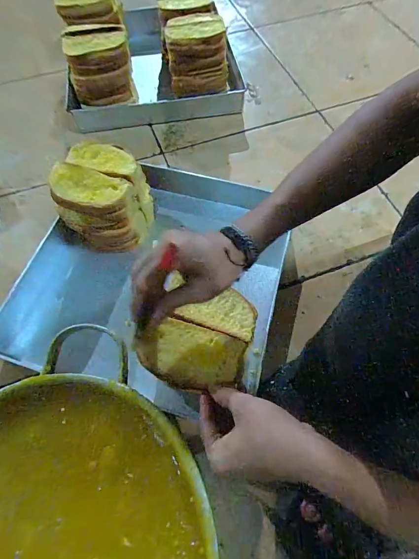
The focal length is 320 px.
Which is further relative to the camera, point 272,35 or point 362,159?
point 272,35

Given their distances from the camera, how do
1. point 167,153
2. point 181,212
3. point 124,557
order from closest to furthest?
point 124,557 → point 181,212 → point 167,153

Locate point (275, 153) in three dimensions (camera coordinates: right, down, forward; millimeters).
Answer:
(153, -294, 737)

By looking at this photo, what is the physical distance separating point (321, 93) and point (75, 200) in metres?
0.676

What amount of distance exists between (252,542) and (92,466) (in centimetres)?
25.5

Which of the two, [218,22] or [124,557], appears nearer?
[124,557]

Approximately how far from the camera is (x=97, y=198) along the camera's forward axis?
0.487 meters

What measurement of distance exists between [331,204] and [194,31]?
0.586m

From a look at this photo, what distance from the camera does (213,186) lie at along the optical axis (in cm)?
66.6

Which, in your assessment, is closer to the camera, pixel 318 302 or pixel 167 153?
pixel 318 302

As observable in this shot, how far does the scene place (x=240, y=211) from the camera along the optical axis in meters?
0.637

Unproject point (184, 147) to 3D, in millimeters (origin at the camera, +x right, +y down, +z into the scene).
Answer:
(-59, -306, 732)

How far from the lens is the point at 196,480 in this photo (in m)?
0.292

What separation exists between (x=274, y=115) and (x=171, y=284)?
2.141 feet

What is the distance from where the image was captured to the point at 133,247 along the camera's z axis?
1.976ft

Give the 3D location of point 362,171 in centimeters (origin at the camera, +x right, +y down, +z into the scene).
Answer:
(16.2, -11.5, 33.7)

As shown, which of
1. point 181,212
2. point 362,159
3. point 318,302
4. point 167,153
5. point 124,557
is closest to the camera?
point 124,557

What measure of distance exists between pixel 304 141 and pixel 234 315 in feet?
1.801

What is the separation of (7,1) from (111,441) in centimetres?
155.5

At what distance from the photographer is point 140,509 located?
289 millimetres

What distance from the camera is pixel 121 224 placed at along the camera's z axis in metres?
0.535

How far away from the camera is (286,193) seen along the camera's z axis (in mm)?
344

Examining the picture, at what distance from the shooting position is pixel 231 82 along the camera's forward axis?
773 millimetres
